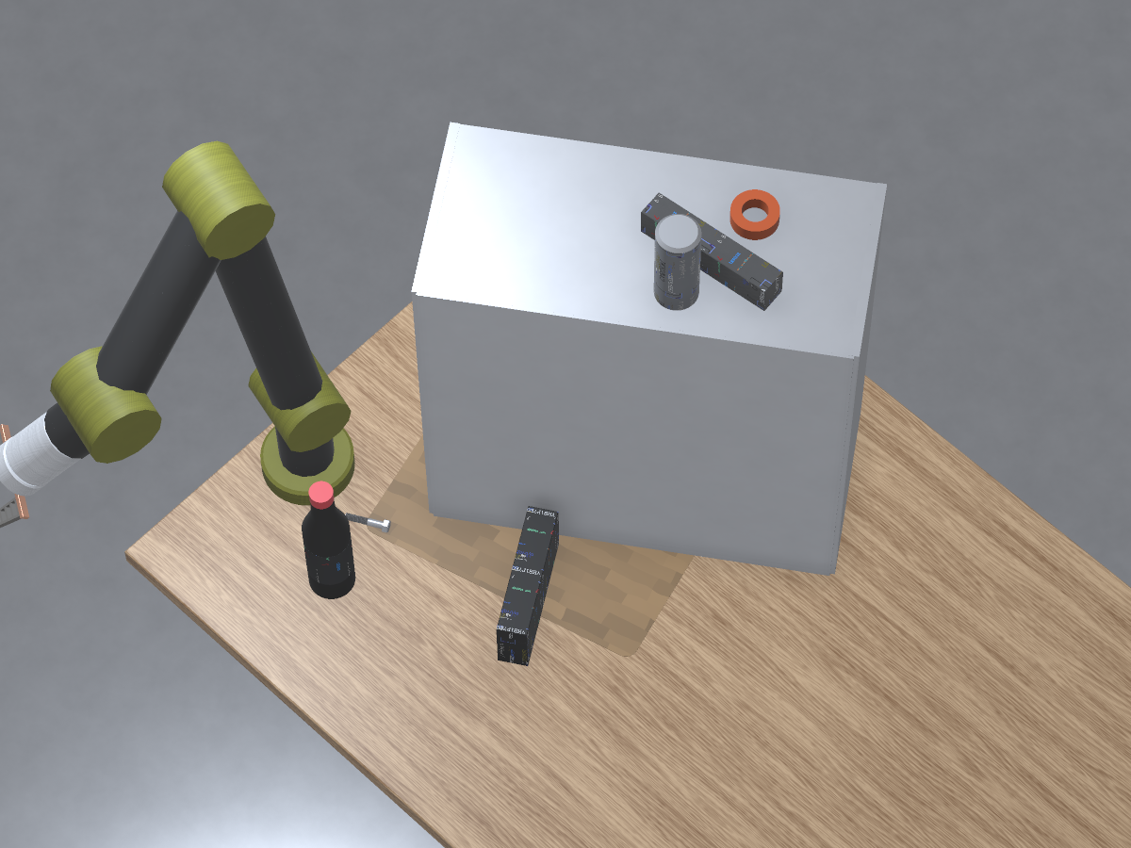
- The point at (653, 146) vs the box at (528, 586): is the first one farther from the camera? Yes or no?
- Yes.
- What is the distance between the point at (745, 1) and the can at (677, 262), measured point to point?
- 212 cm.
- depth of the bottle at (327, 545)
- 488 cm.
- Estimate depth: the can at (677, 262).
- 447 cm.
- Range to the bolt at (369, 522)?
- 504 cm.
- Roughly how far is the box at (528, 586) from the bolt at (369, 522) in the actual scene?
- 26 cm.
